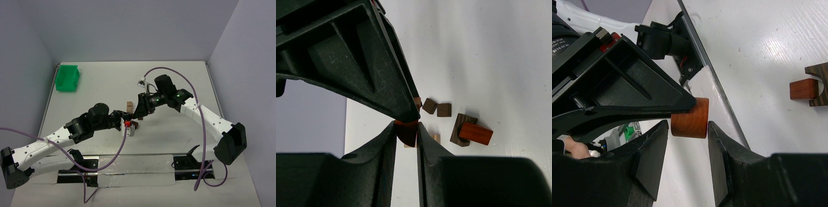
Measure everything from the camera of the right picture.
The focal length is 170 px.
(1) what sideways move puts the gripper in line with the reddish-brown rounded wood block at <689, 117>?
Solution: 0.2 cm right
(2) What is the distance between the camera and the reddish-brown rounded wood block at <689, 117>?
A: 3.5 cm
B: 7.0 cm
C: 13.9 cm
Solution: C
